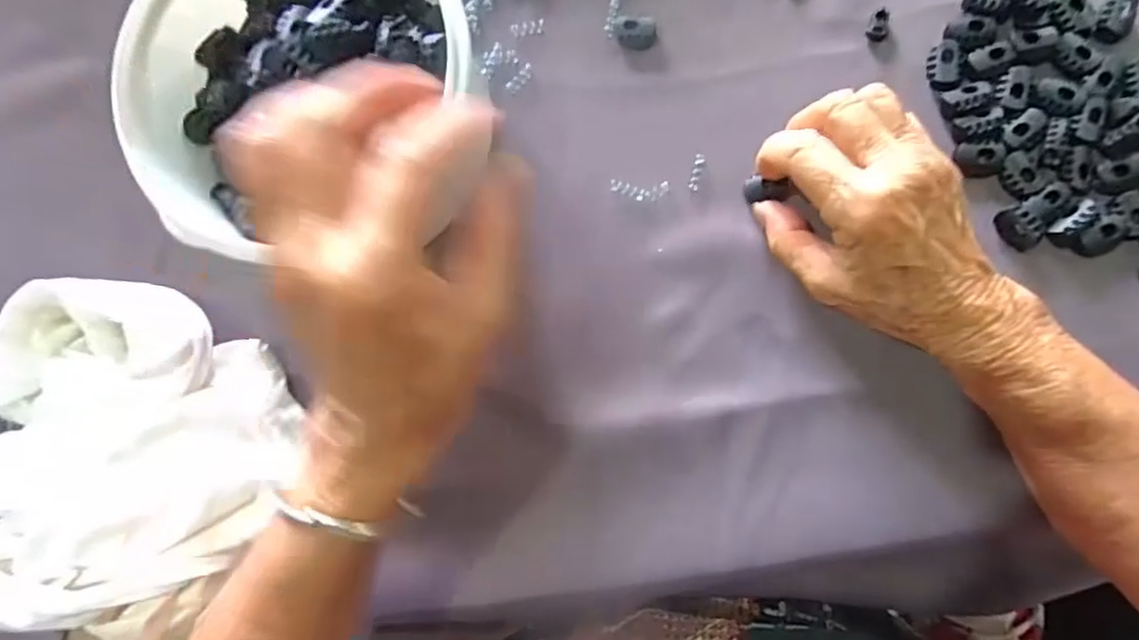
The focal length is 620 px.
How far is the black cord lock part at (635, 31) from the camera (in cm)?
32.8
